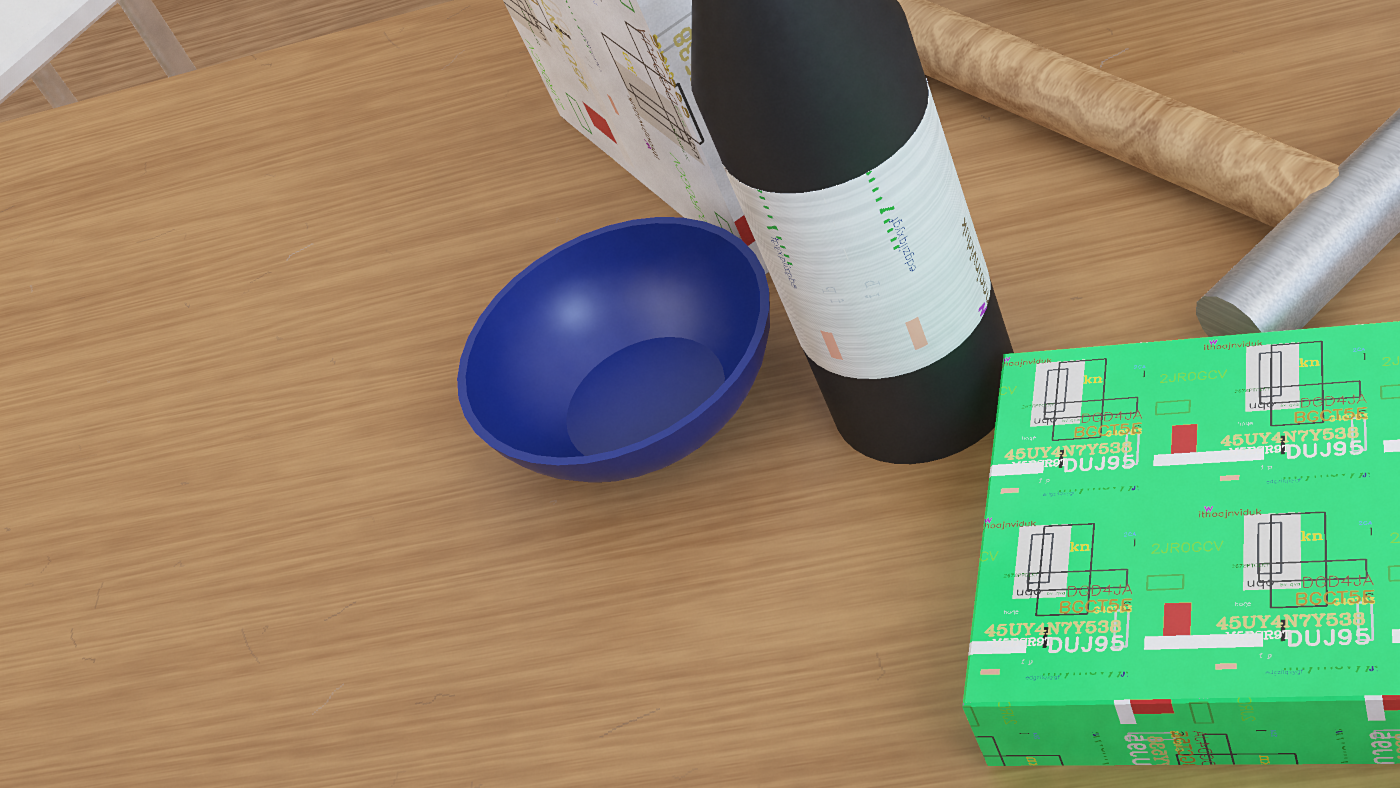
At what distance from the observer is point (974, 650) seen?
0.505 meters

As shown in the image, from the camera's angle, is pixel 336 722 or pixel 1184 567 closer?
pixel 1184 567

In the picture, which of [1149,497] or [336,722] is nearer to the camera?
[1149,497]

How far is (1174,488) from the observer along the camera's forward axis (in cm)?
51.8

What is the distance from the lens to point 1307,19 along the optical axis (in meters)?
0.668

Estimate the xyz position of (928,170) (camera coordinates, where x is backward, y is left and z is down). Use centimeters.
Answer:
(-52.6, -6.2, -6.0)

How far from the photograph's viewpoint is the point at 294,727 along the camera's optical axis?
60.7cm

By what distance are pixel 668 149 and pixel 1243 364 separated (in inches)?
8.60

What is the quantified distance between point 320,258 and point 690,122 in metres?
0.207

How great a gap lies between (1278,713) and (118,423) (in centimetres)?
45.3

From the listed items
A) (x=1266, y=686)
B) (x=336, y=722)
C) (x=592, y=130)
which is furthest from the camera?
(x=592, y=130)

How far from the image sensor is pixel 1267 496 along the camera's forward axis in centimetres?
50.6

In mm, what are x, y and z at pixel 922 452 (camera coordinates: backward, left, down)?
(-590, -67, 18)

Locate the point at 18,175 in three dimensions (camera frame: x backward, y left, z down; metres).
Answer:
(-0.883, 0.308, -0.099)

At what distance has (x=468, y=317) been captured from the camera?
71.1 cm

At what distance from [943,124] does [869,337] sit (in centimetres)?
16.6

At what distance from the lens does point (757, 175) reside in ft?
1.696

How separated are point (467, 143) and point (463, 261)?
7.1 centimetres

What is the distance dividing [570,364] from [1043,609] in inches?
8.52

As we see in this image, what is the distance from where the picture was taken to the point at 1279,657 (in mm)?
474

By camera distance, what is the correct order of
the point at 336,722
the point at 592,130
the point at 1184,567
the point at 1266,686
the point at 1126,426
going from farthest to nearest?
the point at 592,130 > the point at 336,722 > the point at 1126,426 > the point at 1184,567 > the point at 1266,686

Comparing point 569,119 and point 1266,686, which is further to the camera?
point 569,119

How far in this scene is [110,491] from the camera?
71.2 cm
